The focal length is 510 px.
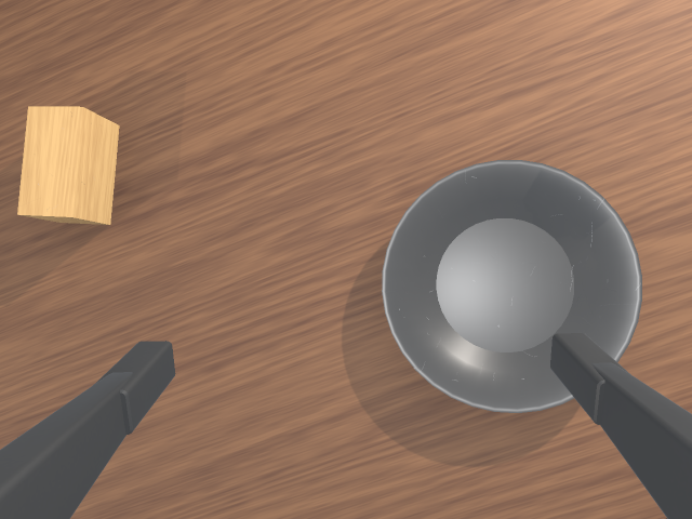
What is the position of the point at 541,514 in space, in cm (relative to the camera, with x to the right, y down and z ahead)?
(12.3, 16.0, 31.6)

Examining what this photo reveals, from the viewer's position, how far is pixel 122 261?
0.382 metres

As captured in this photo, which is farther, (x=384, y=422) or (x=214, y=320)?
(x=214, y=320)

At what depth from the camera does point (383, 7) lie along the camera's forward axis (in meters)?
0.357

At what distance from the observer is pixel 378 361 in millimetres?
342

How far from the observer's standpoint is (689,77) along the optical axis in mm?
316

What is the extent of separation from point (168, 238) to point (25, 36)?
0.203 metres

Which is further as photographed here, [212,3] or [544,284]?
[212,3]

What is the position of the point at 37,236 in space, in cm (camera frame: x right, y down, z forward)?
(-23.3, -1.8, 39.7)

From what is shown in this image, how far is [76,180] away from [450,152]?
0.824 ft

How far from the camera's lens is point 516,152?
333 mm

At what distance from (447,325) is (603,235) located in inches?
4.37

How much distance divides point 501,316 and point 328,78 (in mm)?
202

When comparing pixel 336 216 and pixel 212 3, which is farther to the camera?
pixel 212 3

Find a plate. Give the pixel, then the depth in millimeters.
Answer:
(508, 281), 325 millimeters

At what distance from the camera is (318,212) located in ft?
1.169

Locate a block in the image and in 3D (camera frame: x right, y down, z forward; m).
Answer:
(68, 165), at (-0.185, -0.063, 0.350)

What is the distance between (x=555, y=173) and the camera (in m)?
0.307

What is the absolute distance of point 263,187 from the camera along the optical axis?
36.5 centimetres
